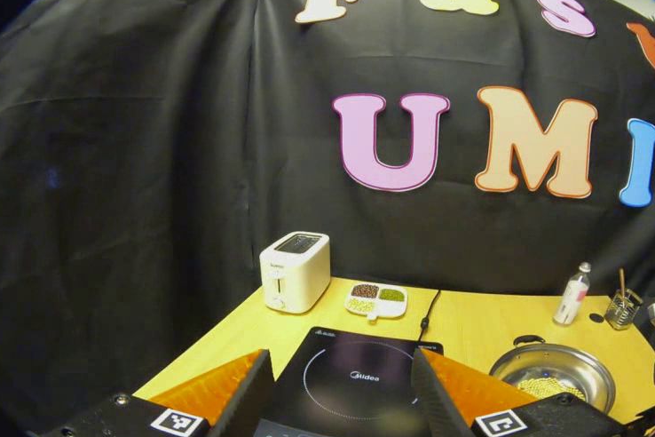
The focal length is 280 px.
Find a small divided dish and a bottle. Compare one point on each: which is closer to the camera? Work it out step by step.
Small divided dish: pixel (376, 300), depth ≈ 71.0 cm
Bottle: pixel (578, 282), depth ≈ 49.7 cm
Comparison: 49.7 < 71.0
Closer to the camera: bottle
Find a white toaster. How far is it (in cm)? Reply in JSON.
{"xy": [294, 260], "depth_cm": 62.3}
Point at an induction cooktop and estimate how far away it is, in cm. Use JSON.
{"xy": [341, 426], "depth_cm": 29.6}
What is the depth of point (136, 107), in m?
0.480
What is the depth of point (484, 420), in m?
0.066
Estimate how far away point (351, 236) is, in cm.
83.4
